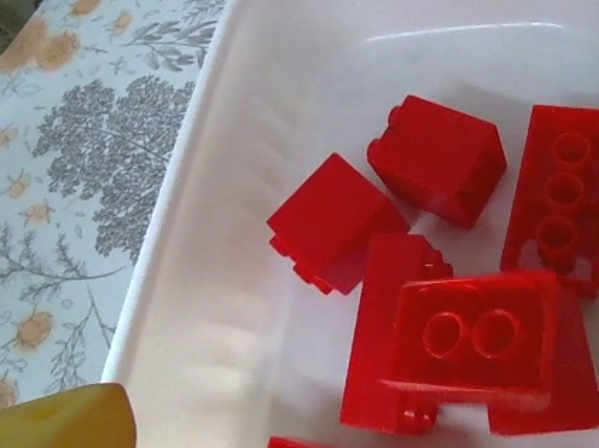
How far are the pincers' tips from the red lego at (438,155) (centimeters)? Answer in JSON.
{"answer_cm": 11.9}

